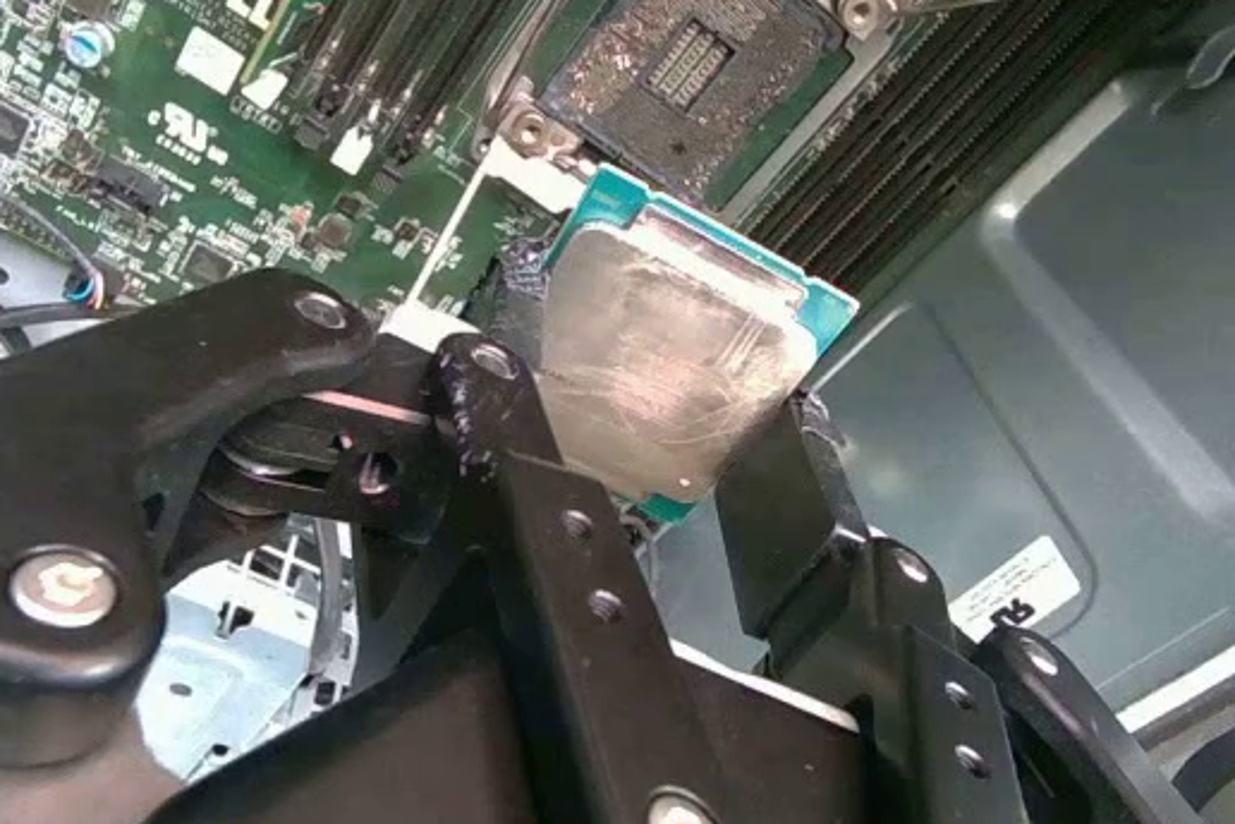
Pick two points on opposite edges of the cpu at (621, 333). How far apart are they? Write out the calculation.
Real span ~ 4.0 cm
Endpoints: (544, 290), (764, 415)
Span in pixels = sqrt((764 - 544)**2 + (415 - 290)**2) = 253 px
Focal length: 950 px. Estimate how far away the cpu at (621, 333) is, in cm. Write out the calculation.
Depth = focal length * real span / span in pixels = 950 * 4.0 / 253 = 15.0 cm
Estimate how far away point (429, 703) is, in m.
0.070
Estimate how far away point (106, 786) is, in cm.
6.0
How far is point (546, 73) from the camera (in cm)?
23.1
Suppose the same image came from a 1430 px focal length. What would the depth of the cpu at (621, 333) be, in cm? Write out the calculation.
Depth = focal length * real span / span in pixels = 1430 * 4.0 / 253 = 22.6 cm
